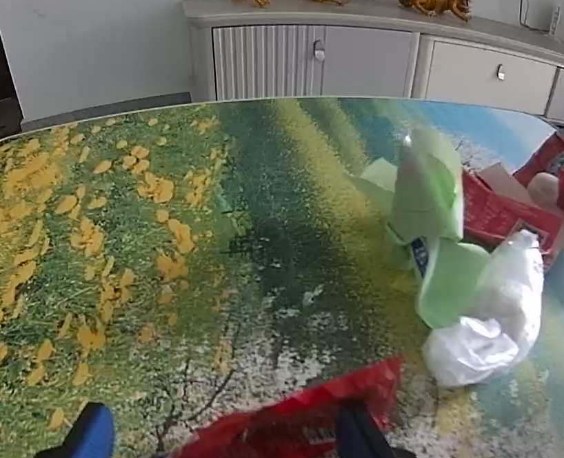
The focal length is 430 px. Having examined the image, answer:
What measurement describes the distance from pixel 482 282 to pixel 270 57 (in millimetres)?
1003

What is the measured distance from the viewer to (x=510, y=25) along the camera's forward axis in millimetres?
1366

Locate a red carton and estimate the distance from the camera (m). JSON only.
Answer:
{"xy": [501, 212], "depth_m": 0.215}

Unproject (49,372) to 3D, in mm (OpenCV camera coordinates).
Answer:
(-98, 59, 152)

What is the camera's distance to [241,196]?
0.248 meters

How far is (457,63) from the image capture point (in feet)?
3.819

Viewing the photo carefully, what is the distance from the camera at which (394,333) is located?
177 millimetres

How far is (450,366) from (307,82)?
109.7cm

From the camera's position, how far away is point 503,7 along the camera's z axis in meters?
1.347

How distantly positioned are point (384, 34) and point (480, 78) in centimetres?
38.7

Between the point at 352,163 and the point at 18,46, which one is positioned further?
the point at 18,46

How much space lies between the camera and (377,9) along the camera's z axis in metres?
1.109

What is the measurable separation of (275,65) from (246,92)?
0.357ft

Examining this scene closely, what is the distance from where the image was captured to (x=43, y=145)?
0.306 metres

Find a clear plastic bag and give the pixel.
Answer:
(494, 323)

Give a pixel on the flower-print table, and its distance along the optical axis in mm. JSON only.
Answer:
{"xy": [39, 274], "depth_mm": 196}

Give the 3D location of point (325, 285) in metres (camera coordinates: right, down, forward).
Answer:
(0.020, 0.026, 0.197)

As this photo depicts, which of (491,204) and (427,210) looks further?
(491,204)

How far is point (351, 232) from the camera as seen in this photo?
0.228 metres

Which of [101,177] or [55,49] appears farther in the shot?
[55,49]
